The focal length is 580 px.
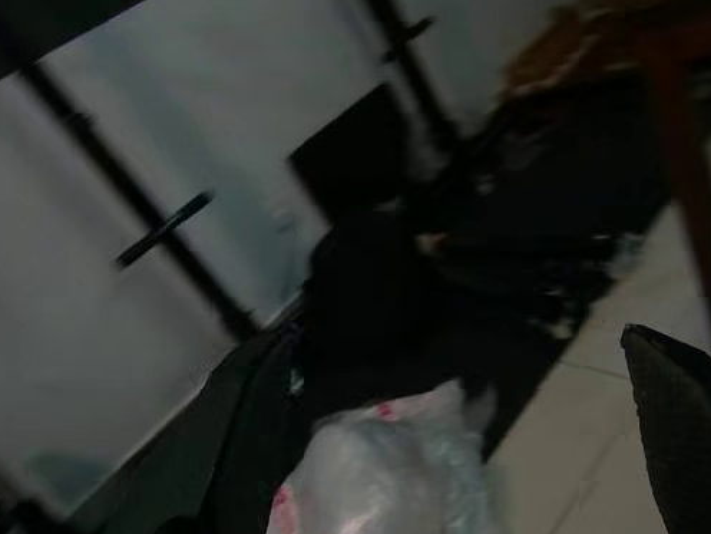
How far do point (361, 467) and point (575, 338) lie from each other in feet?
1.982

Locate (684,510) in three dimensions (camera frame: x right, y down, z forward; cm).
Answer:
(5.0, 3.7, 8.6)

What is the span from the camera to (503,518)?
0.996m

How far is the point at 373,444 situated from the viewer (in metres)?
0.919

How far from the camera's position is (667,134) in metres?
0.690

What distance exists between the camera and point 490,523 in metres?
0.978

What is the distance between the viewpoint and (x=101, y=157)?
133.3 centimetres

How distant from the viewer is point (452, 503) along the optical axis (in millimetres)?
1002

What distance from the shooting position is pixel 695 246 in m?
0.751

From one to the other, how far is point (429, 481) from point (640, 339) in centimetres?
88.5

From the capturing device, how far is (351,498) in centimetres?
86.1

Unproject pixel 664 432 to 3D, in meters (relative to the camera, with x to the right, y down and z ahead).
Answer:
(0.051, 0.028, 0.095)

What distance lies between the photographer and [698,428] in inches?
3.27

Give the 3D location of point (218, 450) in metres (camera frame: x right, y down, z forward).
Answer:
(-0.019, 0.025, 0.083)
